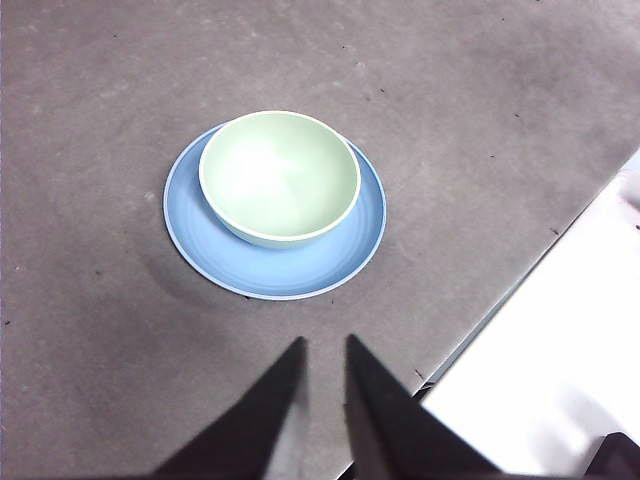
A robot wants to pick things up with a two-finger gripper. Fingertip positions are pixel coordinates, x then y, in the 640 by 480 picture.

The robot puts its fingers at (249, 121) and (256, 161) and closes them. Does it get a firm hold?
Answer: Yes

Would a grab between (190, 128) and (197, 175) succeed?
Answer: No

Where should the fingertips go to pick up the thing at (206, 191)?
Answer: [[264, 228], [265, 274]]

